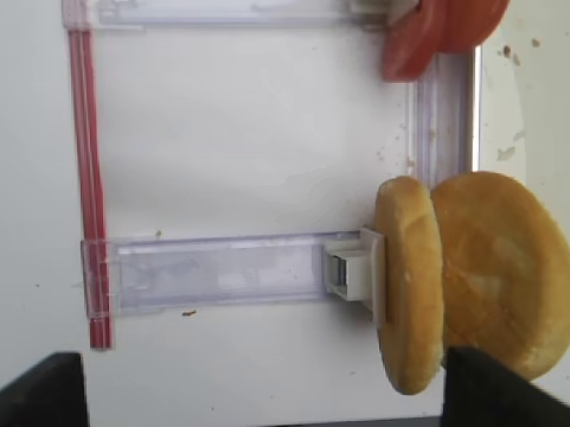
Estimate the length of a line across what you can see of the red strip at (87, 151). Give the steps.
Actual size ≈ 15.5 cm
Opposite edges: (79, 31), (102, 348)
Size in the image = √((102 - 79)² + (348 - 31)²) = 318 px
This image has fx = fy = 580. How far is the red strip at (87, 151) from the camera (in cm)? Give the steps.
Depth = focal length × actual size / size in the image = 580 × 15.5 / 318 = 28.3 cm
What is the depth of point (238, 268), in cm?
29.9
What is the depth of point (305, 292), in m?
0.304
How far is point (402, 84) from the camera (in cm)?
29.5
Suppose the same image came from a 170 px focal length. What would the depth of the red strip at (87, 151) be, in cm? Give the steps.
Depth = focal length × actual size / size in the image = 170 × 15.5 / 318 = 8.3 cm
